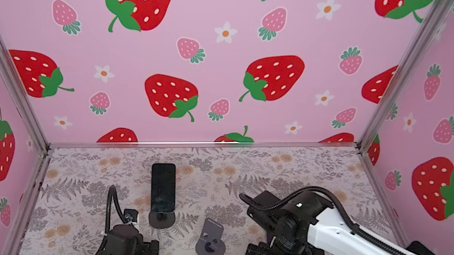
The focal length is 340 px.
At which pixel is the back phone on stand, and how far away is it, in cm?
(163, 176), 99.1 cm
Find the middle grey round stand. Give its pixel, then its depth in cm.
(210, 246), 91.4 cm
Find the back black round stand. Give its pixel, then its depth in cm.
(157, 219), 103.3 cm
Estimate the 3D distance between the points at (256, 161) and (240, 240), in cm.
33.0
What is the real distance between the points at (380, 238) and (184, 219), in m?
0.609
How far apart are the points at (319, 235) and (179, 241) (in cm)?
51.7
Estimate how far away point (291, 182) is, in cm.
112.5
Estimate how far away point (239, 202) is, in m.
1.075
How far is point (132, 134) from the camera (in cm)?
124.2
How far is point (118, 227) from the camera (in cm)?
73.7
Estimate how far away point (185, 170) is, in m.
1.160
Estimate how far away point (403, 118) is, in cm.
105.9
